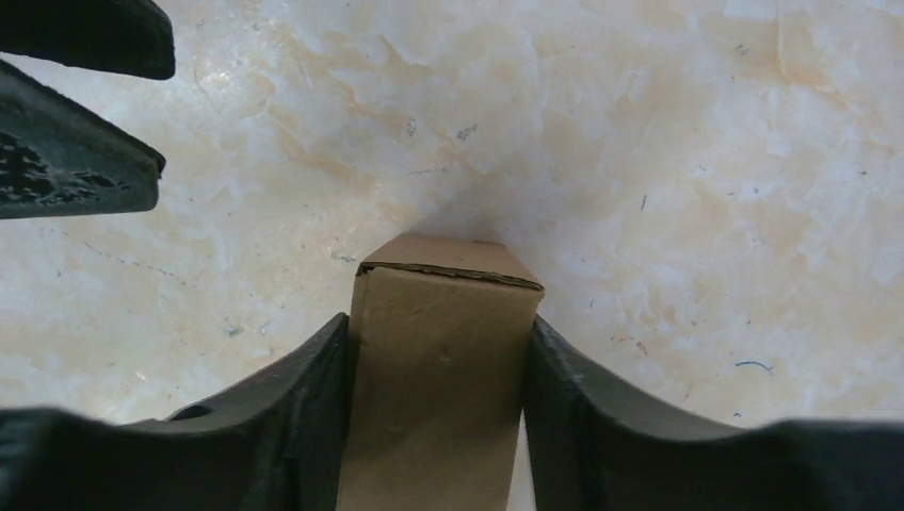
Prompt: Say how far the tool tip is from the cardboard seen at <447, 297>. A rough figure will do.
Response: Roughly 3 centimetres

